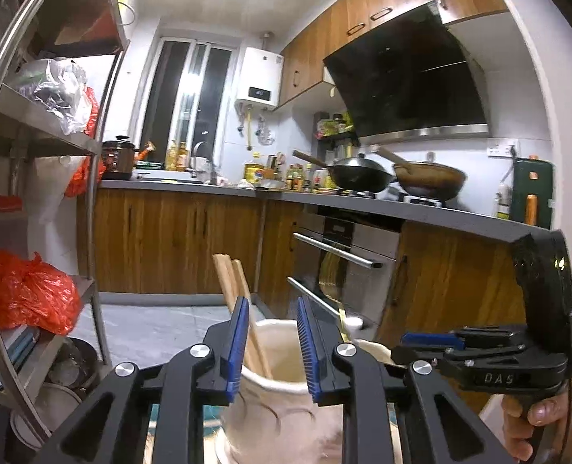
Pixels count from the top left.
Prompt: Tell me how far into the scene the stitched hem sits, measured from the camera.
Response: I can't tell, because I don't see any stitched hem.

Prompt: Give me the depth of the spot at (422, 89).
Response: Maybe 919mm.

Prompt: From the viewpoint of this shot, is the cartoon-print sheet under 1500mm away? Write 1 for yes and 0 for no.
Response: I can't see the cartoon-print sheet here.

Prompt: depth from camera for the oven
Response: Estimated at 891mm.

